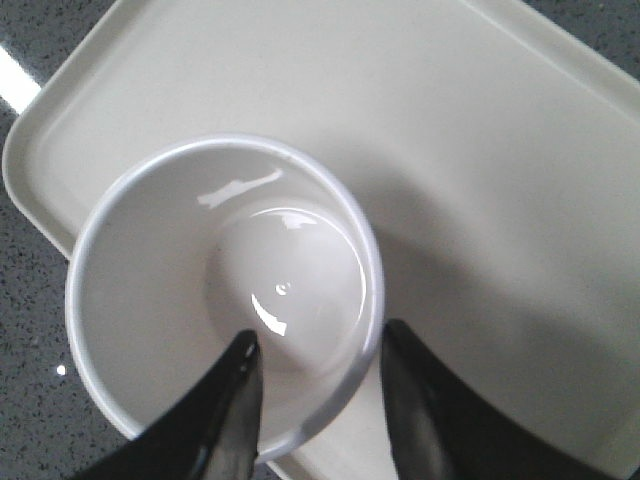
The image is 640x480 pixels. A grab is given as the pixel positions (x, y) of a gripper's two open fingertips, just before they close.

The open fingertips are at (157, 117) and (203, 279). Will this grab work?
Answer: Yes

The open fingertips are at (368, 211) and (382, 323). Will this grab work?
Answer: No

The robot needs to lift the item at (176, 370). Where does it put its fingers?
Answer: [[268, 247], [373, 125]]

